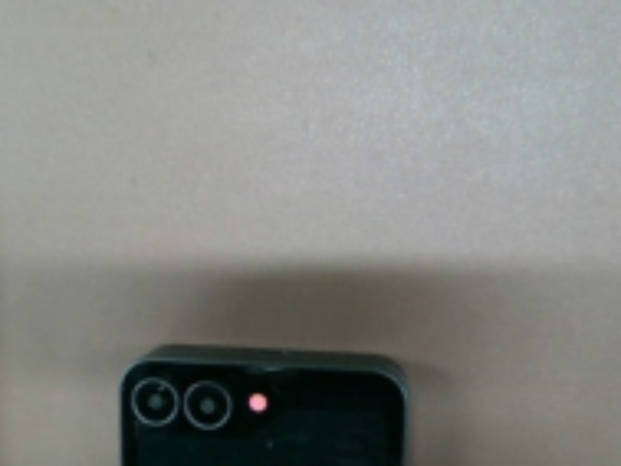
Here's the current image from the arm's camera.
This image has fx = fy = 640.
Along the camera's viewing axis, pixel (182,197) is 17 centimetres out.
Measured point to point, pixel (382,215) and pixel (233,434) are 6 centimetres apart.
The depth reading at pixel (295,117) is 16 centimetres.
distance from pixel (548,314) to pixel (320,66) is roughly 8 centimetres
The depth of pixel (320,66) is 16 centimetres.
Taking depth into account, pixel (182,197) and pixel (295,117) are 4 centimetres apart.
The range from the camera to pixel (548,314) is 16 centimetres.
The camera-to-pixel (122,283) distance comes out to 17 centimetres.
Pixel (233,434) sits 15 centimetres from the camera.
